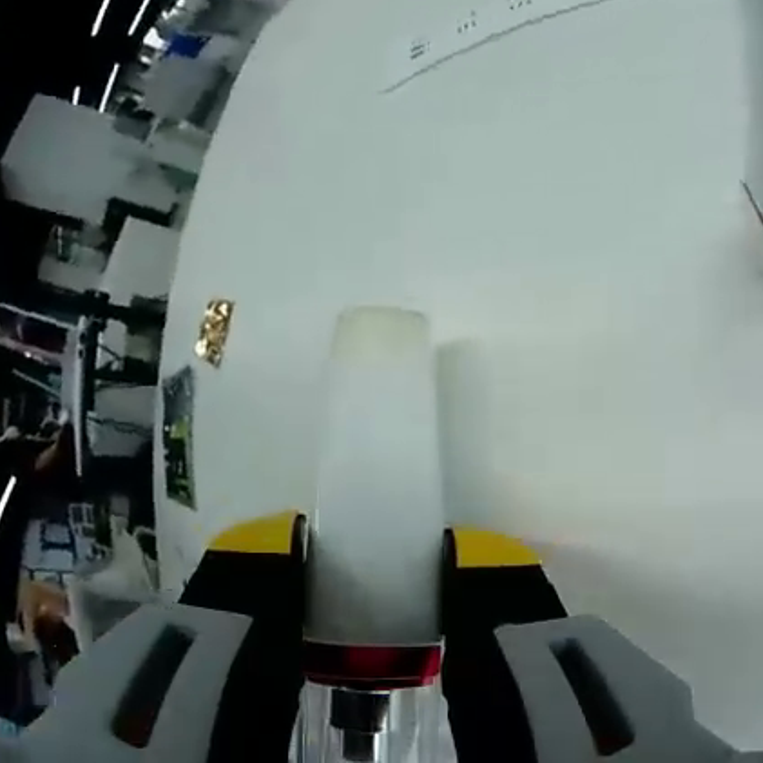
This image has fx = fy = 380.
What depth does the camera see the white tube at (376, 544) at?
8.7 centimetres.
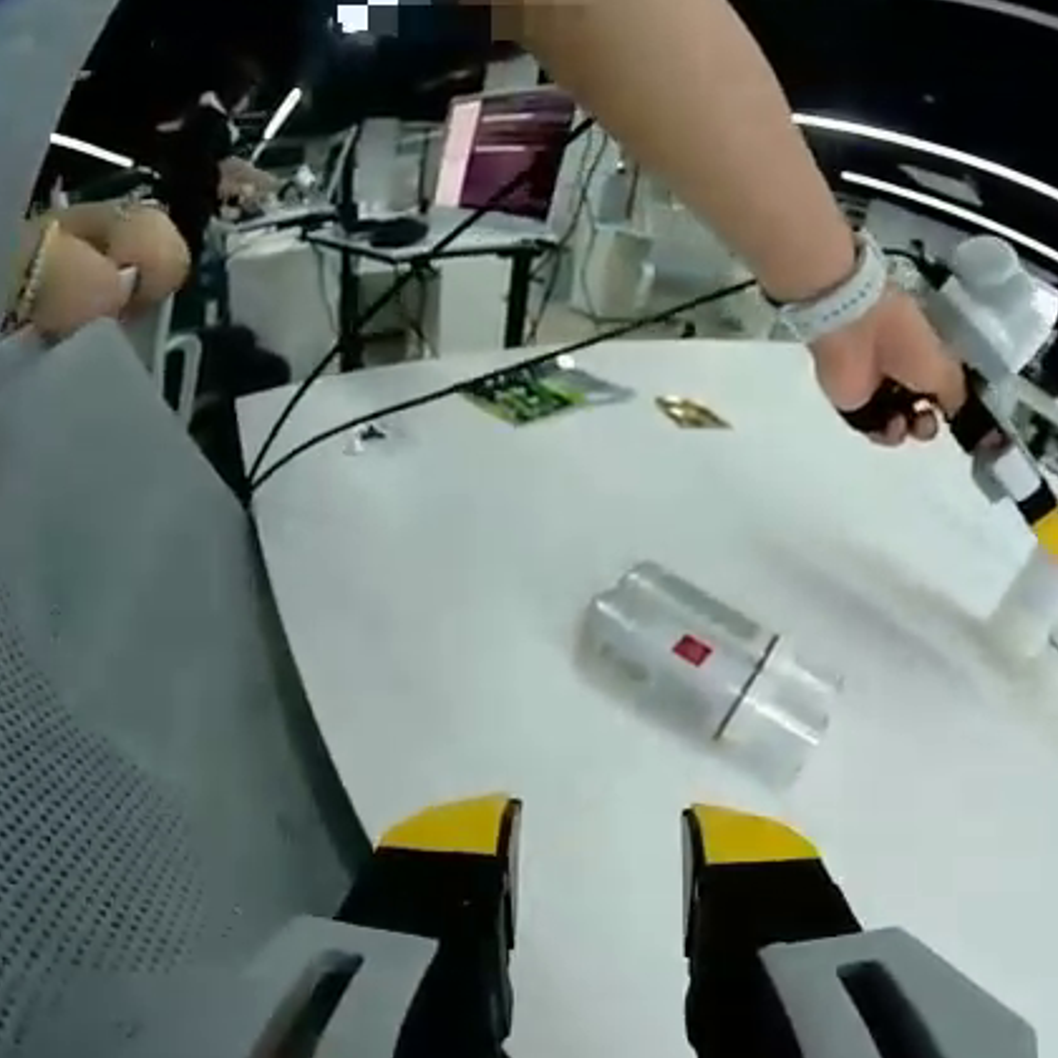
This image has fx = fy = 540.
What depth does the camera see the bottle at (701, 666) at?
22.2 centimetres.
